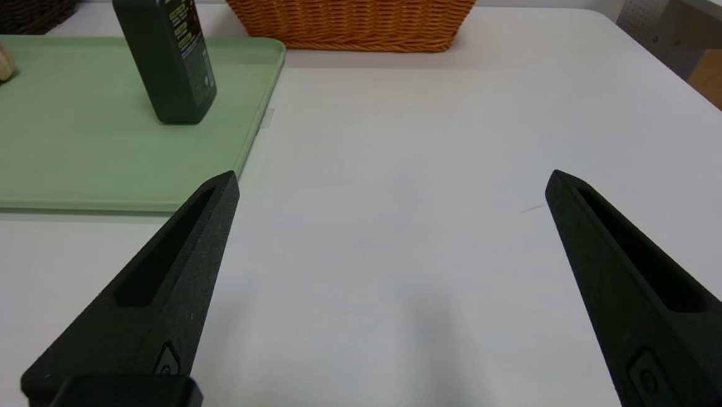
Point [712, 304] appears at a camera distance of 7 cm.
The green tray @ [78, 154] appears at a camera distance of 31 cm.
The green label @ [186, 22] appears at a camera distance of 30 cm.
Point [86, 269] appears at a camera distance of 23 cm.
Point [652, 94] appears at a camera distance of 38 cm.
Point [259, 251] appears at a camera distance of 24 cm.
